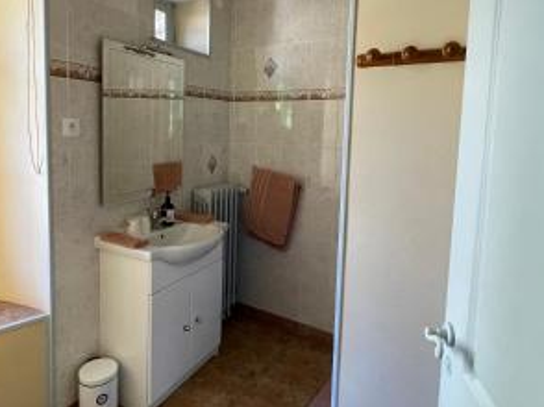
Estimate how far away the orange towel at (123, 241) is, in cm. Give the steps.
Edges: (100, 234), (146, 245)
Actual size: about 22.4 cm
Size in the image = sqrt((146 - 100)^2 + (245 - 234)^2) = 47 px
Focal length: about 370 px
Distance = focal length * actual size / size in the image = 370 * 22.4 / 47 = 176.3 cm
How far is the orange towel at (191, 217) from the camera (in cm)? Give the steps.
Edges: (173, 214), (213, 218)
Actual size: about 24.2 cm
Size in the image = sqrt((213 - 173)^2 + (218 - 214)^2) = 40 px
Distance = focal length * actual size / size in the image = 370 * 24.2 / 40 = 223.8 cm
